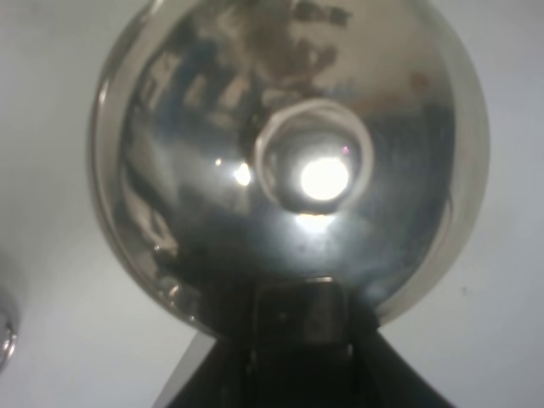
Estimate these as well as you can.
the spot at x=509, y=318 z-depth:
31.5 cm.
camera range to the spot at x=109, y=328:
30.1 cm.
the spot at x=4, y=396 vs the spot at x=100, y=62 farther:
The spot at x=4, y=396.
the spot at x=19, y=59 depth estimate:
17.3 cm.
distance camera to the spot at x=2, y=14:
16.1 cm.
camera depth of the spot at x=474, y=303:
30.6 cm.
the spot at x=100, y=62 distance from the spot at x=109, y=328:
16.7 cm.
